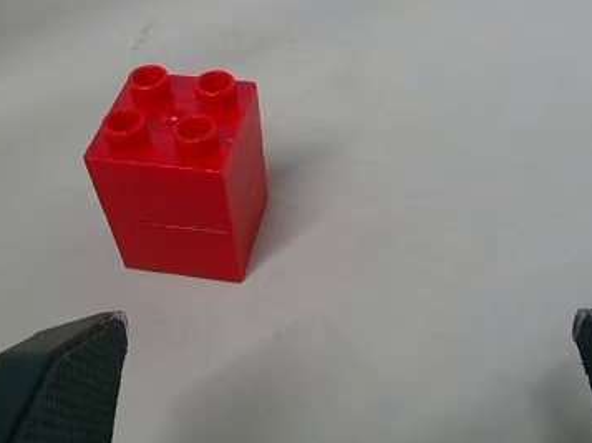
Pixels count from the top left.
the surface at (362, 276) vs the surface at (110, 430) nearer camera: the surface at (110, 430)
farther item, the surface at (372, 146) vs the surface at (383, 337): the surface at (372, 146)
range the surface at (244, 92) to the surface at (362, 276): 5.0 centimetres
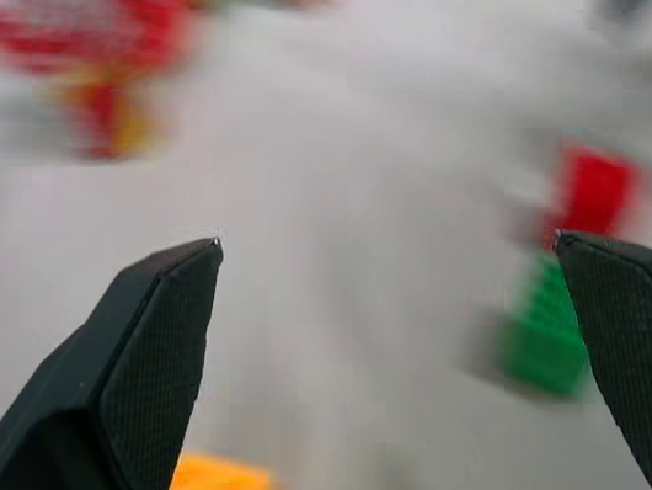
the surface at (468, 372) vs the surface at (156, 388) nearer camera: the surface at (156, 388)
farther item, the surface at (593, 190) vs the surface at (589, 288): the surface at (593, 190)
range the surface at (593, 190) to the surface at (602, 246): 13.5 centimetres
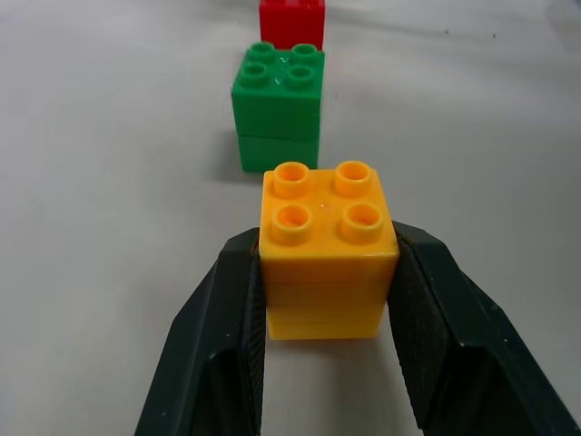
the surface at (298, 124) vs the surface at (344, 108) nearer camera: the surface at (298, 124)
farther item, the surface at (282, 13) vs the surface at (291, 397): the surface at (282, 13)
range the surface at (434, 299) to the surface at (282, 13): 16.8 centimetres
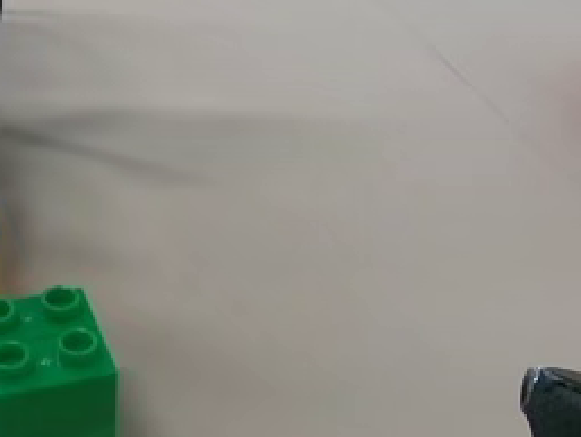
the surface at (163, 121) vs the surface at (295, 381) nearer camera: the surface at (295, 381)
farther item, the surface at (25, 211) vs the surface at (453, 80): the surface at (453, 80)
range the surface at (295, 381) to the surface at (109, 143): 13.6 centimetres
